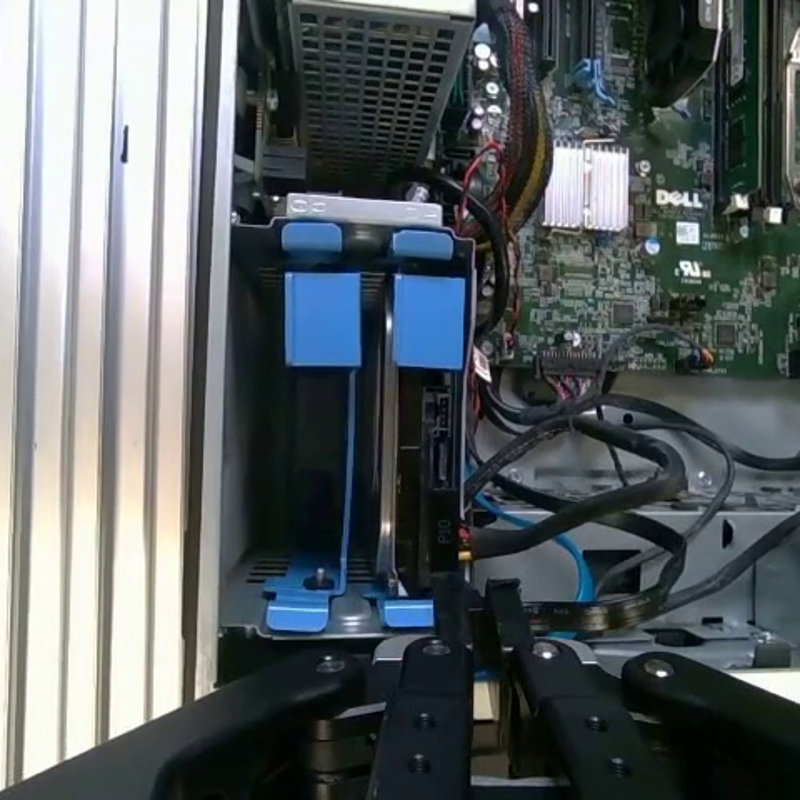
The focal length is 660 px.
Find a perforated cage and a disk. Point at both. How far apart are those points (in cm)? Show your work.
Perforated cage: pixel (382, 69), depth ≈ 20.9 cm
Disk: pixel (434, 452), depth ≈ 19.3 cm
Offset across the image ≈ 12.2 cm
Depth offset = 20.9 - 19.3 = 1.6 cm
Distance = sqrt(offset across the image^2 + depth offset^2) = sqrt(12.2^2 + 1.6^2) = 12.3 cm
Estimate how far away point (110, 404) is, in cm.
32.1
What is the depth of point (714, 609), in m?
0.258
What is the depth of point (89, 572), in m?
0.316
